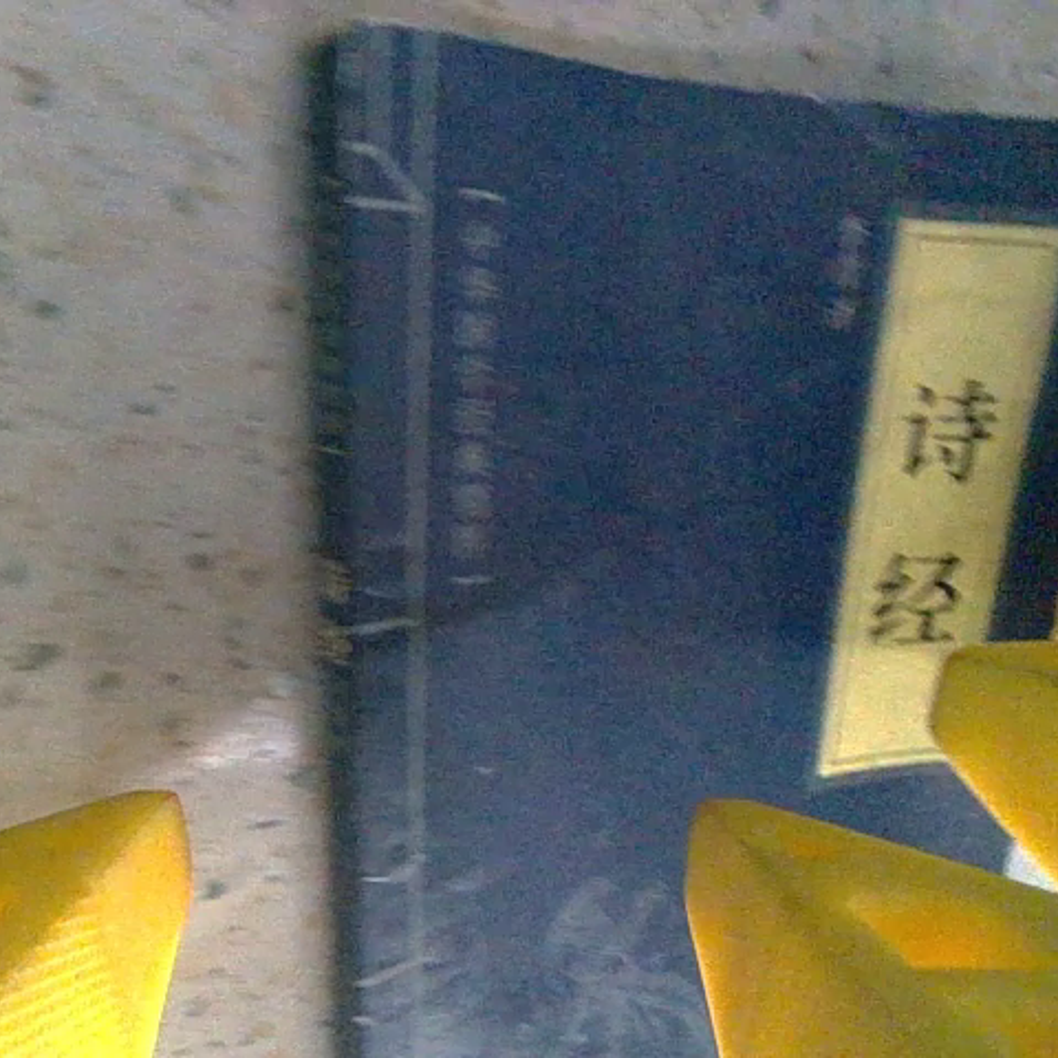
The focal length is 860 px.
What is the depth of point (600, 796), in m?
0.129
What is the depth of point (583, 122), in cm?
10.5
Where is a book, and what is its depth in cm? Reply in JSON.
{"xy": [704, 375], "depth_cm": 12.0}
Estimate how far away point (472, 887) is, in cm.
12.3
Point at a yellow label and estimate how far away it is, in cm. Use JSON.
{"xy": [975, 287], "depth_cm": 13.1}
